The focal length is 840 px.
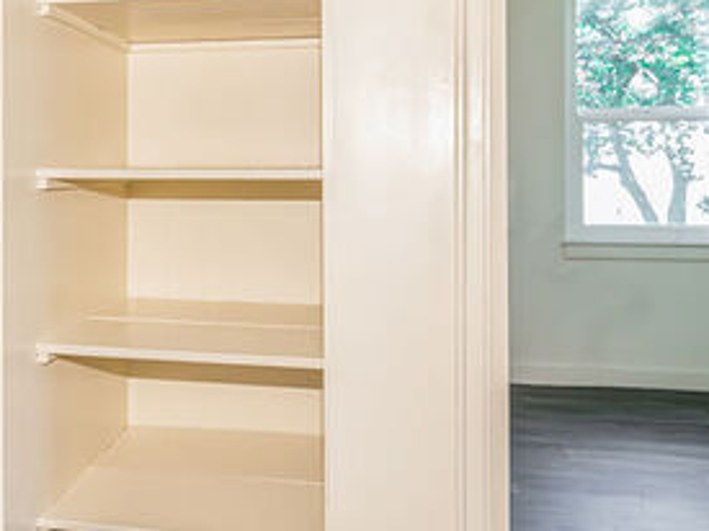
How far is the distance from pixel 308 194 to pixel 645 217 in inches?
125

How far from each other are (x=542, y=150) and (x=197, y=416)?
9.90 feet

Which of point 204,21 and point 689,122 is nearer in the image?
point 204,21

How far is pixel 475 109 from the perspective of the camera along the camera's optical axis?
145cm

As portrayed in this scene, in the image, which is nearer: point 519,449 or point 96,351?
point 96,351

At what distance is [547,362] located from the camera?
478 centimetres

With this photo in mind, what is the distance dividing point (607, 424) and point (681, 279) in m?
0.99

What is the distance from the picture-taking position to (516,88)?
461cm

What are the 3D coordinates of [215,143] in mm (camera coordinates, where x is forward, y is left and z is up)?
(2076, 356, 311)

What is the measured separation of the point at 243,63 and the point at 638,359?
3370 millimetres

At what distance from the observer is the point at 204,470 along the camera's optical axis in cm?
195

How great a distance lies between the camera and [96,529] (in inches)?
66.0

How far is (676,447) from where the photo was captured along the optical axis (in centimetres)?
393

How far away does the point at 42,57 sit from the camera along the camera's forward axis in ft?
5.18

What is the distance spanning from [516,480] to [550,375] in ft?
4.69

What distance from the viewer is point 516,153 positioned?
4.68m

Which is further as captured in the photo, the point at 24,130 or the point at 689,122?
the point at 689,122

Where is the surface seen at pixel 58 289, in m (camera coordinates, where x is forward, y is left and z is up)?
(1.72, 0.63, -0.05)

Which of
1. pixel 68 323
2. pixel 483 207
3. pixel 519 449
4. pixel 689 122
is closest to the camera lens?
pixel 483 207

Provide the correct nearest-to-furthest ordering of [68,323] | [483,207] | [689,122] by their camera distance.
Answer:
[483,207] < [68,323] < [689,122]

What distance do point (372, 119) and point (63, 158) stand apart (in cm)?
70

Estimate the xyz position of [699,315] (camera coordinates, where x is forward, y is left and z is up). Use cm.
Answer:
(474, -174, -23)

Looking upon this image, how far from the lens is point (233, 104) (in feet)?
6.78
